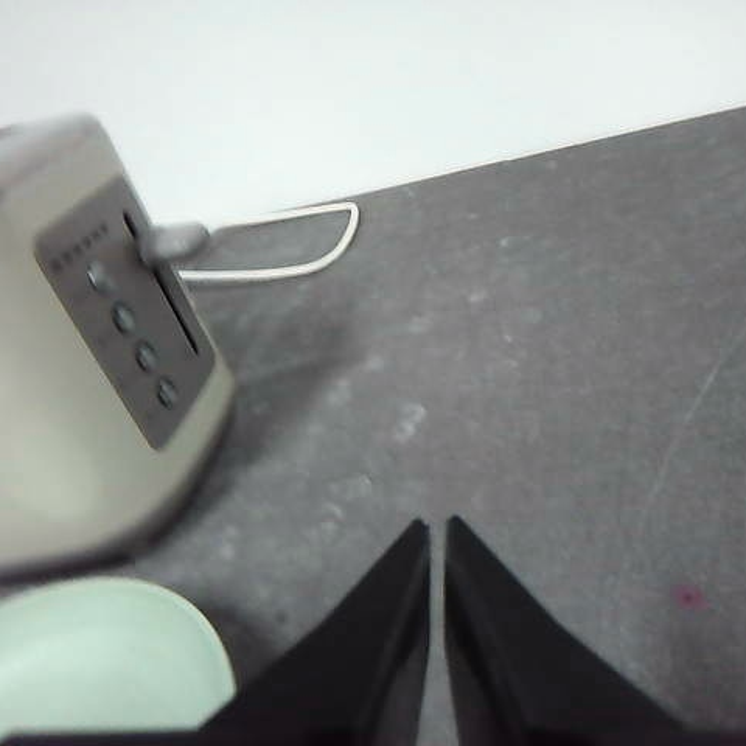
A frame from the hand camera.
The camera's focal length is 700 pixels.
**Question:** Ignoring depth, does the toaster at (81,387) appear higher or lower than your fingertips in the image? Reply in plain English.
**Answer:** In the image, the toaster at (81,387) appears higher than the fingertips.

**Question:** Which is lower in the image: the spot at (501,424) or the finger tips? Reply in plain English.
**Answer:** The finger tips are lower in the image.

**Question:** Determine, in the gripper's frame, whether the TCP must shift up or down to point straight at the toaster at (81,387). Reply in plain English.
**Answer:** In the gripper's frame, the vertical direction toward the toaster at (81,387) is down.

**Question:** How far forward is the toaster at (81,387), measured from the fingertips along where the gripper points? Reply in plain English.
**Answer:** Along the tool axis, the toaster at (81,387) sits beyond the tool tip by 17.2 cm.

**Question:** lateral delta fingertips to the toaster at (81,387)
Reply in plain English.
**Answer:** The sideways correction needed to align the end effector with the toaster at (81,387) is 15.0 cm to the left.

